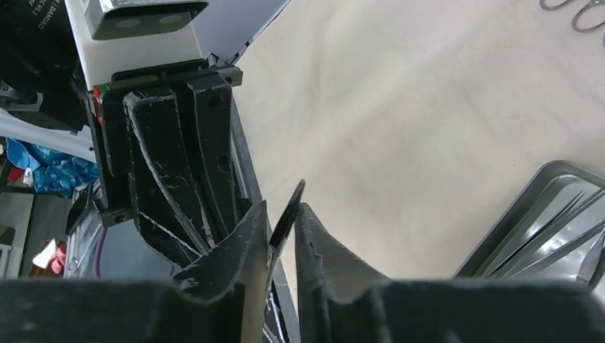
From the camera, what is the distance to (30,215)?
12.250ft

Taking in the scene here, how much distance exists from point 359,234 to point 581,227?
180 mm

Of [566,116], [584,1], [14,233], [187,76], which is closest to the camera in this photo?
[187,76]

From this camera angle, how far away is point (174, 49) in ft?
0.607

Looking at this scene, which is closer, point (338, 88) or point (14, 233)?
point (338, 88)

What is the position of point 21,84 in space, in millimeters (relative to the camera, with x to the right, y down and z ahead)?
(-174, -54, 229)

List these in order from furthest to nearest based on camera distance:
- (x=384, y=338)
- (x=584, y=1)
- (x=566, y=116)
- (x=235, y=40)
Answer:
(x=235, y=40) → (x=584, y=1) → (x=566, y=116) → (x=384, y=338)

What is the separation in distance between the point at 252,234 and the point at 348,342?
0.060 metres

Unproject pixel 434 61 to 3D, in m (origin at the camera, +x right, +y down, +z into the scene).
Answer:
(0.135, -0.113, 0.403)

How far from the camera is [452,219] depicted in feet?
1.106

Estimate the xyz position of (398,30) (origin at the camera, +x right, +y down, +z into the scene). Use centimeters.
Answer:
(11.0, -16.3, 45.0)

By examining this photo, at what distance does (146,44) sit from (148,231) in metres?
0.102

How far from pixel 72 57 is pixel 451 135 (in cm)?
30.9

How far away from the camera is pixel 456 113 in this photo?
36.8cm

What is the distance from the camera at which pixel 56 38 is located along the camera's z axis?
203 millimetres

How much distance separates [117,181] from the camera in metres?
0.209

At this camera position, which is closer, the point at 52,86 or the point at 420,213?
the point at 52,86

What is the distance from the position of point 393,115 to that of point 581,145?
167mm

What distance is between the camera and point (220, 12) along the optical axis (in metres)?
0.708

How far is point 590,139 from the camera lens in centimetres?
29.2

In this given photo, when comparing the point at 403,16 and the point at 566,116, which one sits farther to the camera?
the point at 403,16

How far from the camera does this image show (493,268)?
0.304 m

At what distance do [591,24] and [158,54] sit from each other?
0.335m
